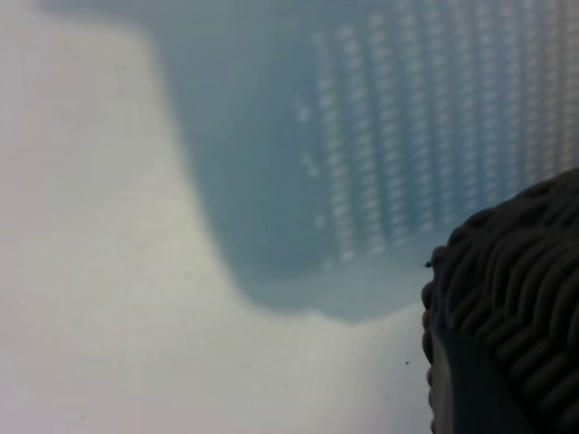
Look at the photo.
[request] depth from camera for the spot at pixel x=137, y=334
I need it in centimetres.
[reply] 20.1 cm
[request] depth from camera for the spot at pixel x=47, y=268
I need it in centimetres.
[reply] 17.4 cm
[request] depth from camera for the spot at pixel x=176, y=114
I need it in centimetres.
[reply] 16.6 cm
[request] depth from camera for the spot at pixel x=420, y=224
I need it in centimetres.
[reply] 23.2 cm
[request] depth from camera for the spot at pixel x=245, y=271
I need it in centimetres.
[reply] 20.7 cm
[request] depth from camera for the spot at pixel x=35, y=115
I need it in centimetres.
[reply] 15.0 cm
